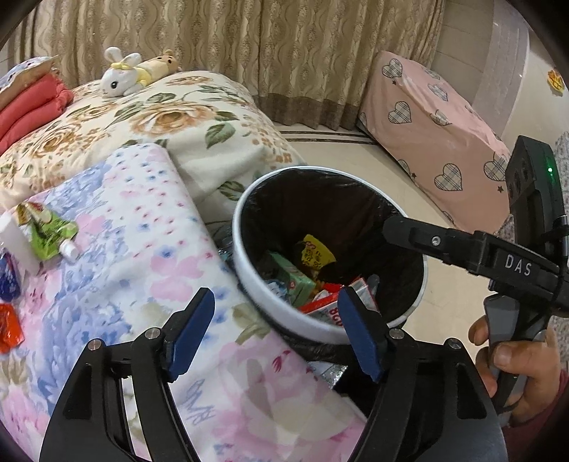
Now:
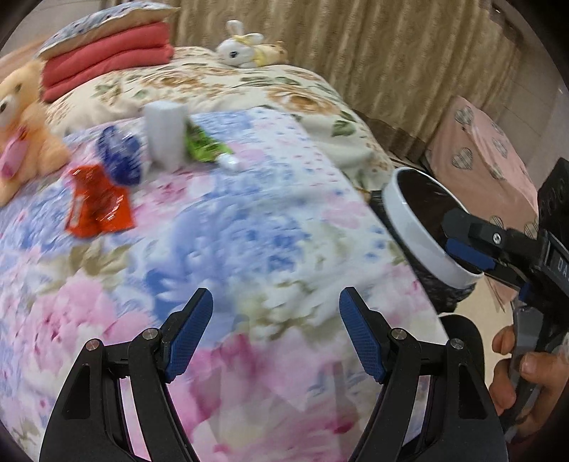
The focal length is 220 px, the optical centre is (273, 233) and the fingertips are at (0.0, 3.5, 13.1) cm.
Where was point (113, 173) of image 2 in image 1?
[0, 294]
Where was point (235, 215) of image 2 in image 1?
[71, 318]
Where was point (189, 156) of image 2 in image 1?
[38, 258]
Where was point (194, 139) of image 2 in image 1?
[42, 234]
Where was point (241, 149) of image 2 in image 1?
[86, 222]
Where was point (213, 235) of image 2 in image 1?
[62, 342]
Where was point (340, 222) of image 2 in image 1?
[168, 296]
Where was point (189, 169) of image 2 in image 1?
[46, 267]
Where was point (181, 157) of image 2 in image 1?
[34, 260]
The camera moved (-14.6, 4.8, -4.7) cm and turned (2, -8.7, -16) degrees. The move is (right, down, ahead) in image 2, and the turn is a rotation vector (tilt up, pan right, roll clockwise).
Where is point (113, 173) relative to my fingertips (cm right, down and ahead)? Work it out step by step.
In image 1: (0, 294)
Lens distortion: large, but it mostly cancels out here
Corrected for the turn = (0, 294) rotated by (-2, 8.7, 16) degrees = (65, 230)
Shift in y = 230 - 173 = 57 px
Pixels from centre = 230 - 233 = -3 px
Depth = (focal length · move down - pixels from centre · move ahead) / shift = (220 · 4.8 - (-3) · (-4.7)) / 57 = (1056 - 14.1) / 57 = 1041.9 / 57 = 18.3 cm
Right of the camera ≈ -17.1 cm
Down from the camera ≈ -6.5 cm
From the fingertips = (right, down, depth) - fingertips = (-17.1, -6.5, 18.3) - (0.0, 3.5, 13.1) = (-17.1, -10.0, 5.2) cm
Is that point where the fingertips would close? no
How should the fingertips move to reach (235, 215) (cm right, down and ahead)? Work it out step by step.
In image 1: (71, 318)
Lens distortion: too large to triangulate
Depth by eye ≈ 20.1 cm
Right of the camera = (x - centre x) · depth / focal length = (235 - 273) · 20.1 / 220 = -3.5 cm
Down from the camera = (y - centre y) · depth / focal length = (215 - 233) · 20.1 / 220 = -1.6 cm
From the fingertips = (right, down, depth) - fingertips = (-3.5, -1.6, 20.1) - (0.0, 3.5, 13.1) = (-3.5, -5.1, 7.0) cm
Is that point where the fingertips would close? no
